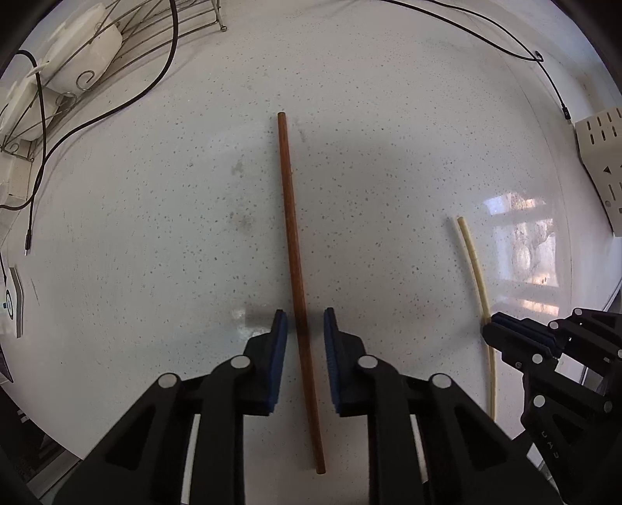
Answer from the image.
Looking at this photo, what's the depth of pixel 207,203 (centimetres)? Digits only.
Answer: 12.8
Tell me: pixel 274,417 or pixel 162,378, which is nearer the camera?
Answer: pixel 162,378
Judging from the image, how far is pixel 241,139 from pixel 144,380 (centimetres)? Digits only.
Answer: 18.2
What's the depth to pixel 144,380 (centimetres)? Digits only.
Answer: 13.2
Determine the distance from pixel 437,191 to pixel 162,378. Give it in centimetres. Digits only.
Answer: 16.6
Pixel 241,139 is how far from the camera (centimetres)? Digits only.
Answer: 12.7
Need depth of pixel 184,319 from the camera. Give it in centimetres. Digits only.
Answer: 13.0
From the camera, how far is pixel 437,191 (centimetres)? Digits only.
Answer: 12.7
